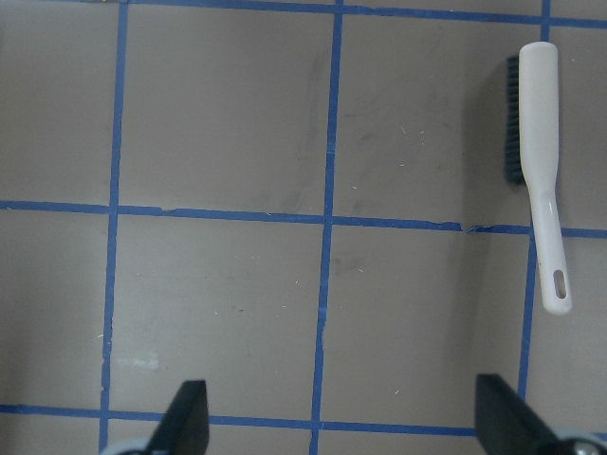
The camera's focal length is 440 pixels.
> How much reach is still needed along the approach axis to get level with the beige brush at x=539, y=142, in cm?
30.3
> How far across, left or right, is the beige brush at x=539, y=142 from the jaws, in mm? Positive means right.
224
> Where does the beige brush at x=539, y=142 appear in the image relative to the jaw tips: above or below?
above
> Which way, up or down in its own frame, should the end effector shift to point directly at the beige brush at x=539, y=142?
up
